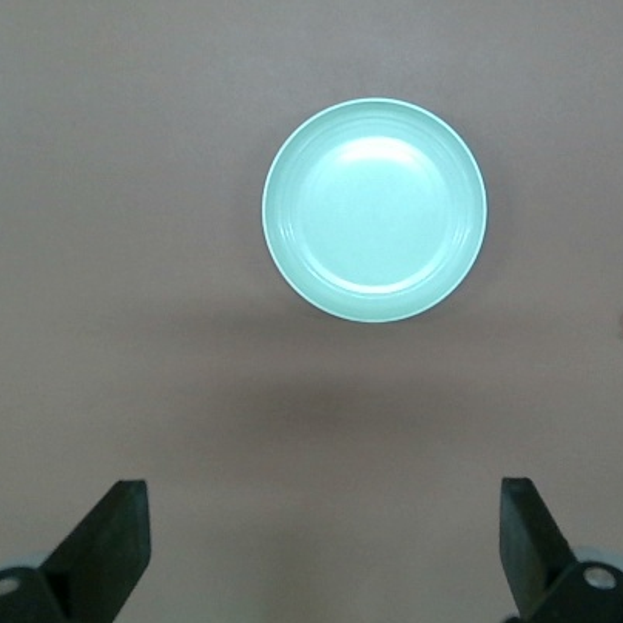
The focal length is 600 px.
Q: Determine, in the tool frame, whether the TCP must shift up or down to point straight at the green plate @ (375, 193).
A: Up.
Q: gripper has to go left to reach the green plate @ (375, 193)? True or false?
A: False.
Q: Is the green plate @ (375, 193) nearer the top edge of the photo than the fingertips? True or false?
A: True.
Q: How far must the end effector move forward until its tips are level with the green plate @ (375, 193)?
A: 39.0 centimeters.
